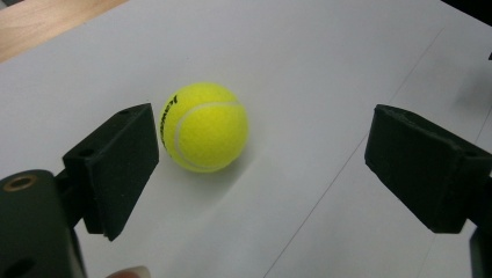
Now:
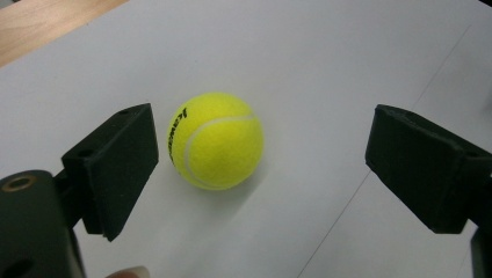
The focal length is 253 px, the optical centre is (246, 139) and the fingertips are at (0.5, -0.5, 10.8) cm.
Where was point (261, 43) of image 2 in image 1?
[250, 42]
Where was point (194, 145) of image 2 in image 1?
[183, 127]
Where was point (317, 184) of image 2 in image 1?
[301, 170]
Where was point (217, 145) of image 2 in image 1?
[204, 127]
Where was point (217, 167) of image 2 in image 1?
[204, 147]
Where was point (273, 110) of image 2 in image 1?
[260, 103]
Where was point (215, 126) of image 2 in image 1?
[203, 110]
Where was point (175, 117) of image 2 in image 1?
[167, 104]
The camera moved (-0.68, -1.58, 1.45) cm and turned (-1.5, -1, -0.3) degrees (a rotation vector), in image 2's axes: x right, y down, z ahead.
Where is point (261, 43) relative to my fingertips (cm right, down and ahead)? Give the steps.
Same point in image 1: (250, 42)
Lens distortion: small
Without the rotation = (250, 42) rotated by (1.5, 1, 0.3) degrees = (255, 34)
Disparity in y = 34 − 43 = -9 px, too small to triangulate
Estimated depth ≈ 26.6 cm
Right of the camera = (x − centre x) × depth ÷ focal length = (261 − 246) × 26.6 ÷ 253 = 1.6 cm
Down from the camera = (y − centre y) × depth ÷ focal length = (43 − 139) × 26.6 ÷ 253 = -10.1 cm
From the fingertips = (right, down, depth) − fingertips = (1.6, -10.1, 26.6) − (0.5, -0.5, 10.8) = (1.1, -9.6, 15.8) cm
Is that point where the fingertips would close? no
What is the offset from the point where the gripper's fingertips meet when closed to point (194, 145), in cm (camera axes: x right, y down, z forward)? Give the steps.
Same point in image 1: (183, 127)
Lens distortion: small
Without the rotation = (183, 127) rotated by (1.5, 1, 0.3) degrees = (188, 120)
Disparity in y = 120 − 145 = -25 px
Pixels from centre = 120 − 139 = -19 px
Depth = (focal length × move down − pixels from centre × move ahead) ÷ disparity = (253 × (-1.58) − (-19) × 1.45) ÷ (-25) = (-399.74 − (-27.55)) ÷ (-25) = -372.19 ÷ (-25) = 14.9 cm
Right of the camera = (x − centre x) × depth ÷ focal length = (194 − 246) × 14.9 ÷ 253 = -3.1 cm
Down from the camera = (y − centre y) × depth ÷ focal length = (145 − 139) × 14.9 ÷ 253 = 0.4 cm
From the fingertips = (right, down, depth) − fingertips = (-3.1, 0.4, 14.9) − (0.5, -0.5, 10.8) = (-3.6, 0.9, 4.1) cm
Is that point where the fingertips would close? no
